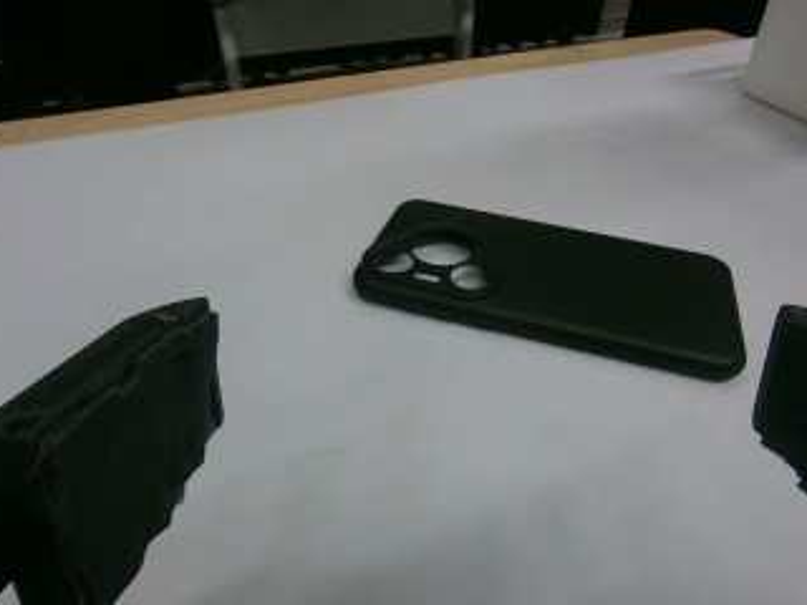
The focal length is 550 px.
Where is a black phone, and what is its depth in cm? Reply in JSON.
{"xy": [551, 286], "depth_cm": 23.7}
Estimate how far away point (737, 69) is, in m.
0.496
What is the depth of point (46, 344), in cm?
21.6
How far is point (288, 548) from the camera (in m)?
0.160
